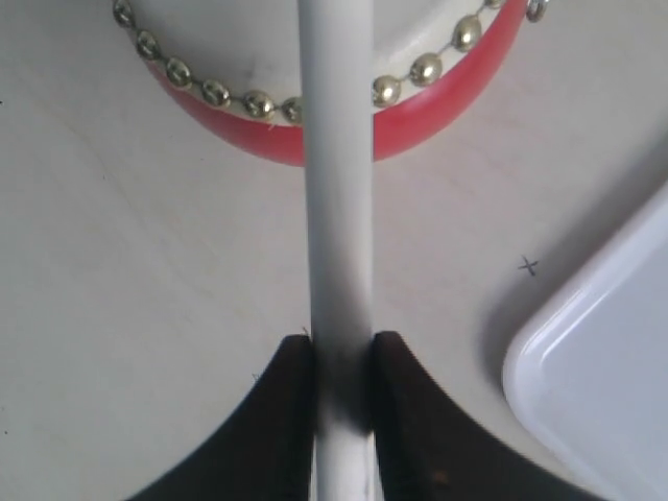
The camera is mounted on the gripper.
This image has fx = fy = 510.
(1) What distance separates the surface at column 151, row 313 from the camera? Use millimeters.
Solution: 257 mm
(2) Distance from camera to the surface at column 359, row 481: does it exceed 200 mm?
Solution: no
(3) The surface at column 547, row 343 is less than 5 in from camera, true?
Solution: no
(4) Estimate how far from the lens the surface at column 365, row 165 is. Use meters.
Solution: 0.10 m
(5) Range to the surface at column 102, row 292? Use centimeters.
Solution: 26 cm
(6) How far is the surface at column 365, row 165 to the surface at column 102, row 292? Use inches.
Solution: 8 in
